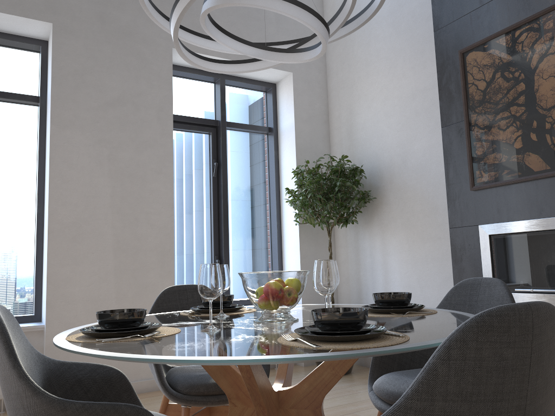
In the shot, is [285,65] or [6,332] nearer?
[6,332]

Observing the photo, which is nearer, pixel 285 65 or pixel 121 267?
pixel 121 267

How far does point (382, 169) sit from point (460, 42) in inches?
55.1

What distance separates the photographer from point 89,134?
394 cm

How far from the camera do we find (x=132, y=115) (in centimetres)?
414

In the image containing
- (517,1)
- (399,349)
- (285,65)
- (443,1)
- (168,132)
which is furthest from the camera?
(285,65)

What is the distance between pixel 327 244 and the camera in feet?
16.5

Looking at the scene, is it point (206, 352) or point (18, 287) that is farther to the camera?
point (18, 287)

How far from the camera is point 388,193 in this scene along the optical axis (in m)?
4.41

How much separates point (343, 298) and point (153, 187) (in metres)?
2.20

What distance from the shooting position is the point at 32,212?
160 inches

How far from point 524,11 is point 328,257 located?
9.34 ft

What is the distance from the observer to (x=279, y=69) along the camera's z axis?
4981mm

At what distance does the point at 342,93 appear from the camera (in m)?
5.05

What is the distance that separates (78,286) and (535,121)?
3.41m

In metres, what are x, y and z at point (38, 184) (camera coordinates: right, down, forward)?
(-1.99, -0.20, 4.01)

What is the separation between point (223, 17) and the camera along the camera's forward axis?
15.5 ft

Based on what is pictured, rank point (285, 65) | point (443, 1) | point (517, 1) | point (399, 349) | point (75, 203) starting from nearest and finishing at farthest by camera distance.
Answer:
point (399, 349) → point (517, 1) → point (443, 1) → point (75, 203) → point (285, 65)

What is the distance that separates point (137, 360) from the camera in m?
1.13

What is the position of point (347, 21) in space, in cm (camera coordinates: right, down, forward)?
(33, -88, 225)

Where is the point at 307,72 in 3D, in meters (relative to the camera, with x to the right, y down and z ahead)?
(0.32, -1.45, 5.16)

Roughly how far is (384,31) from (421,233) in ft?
6.40

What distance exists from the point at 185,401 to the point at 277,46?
5.75ft
